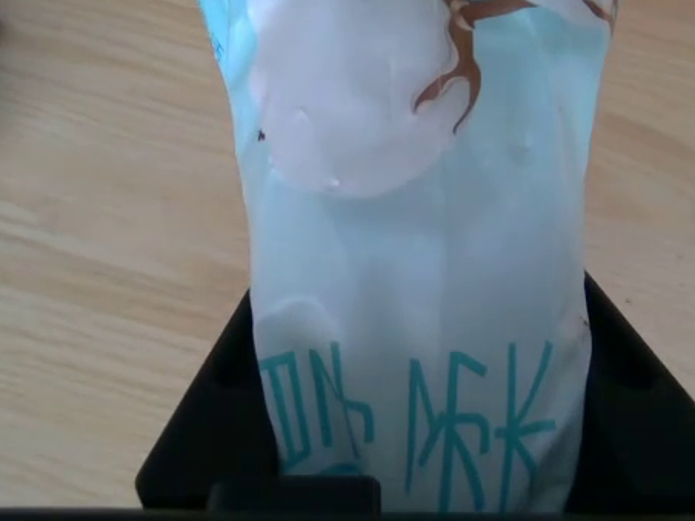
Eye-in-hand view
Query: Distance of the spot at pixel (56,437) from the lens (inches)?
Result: approximately 8.1 inches
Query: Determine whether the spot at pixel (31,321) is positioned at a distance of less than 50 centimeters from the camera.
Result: yes
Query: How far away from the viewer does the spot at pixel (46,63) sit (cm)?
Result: approximately 25.8 centimeters
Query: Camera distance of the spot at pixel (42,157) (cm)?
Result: approximately 24.2 centimeters
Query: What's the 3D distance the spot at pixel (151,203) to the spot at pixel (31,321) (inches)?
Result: approximately 2.7 inches
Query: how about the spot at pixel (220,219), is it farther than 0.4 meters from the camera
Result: no
